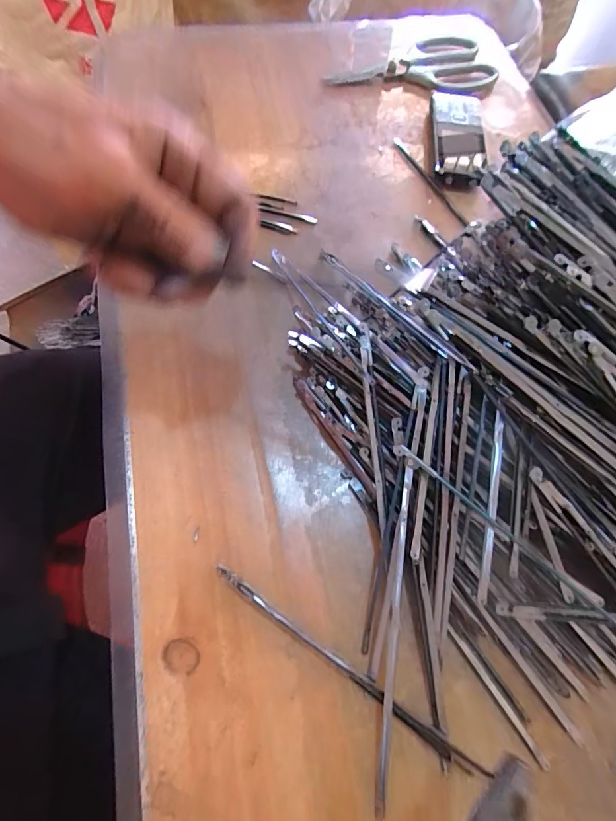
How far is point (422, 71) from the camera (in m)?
0.436
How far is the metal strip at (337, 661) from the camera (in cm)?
22.2
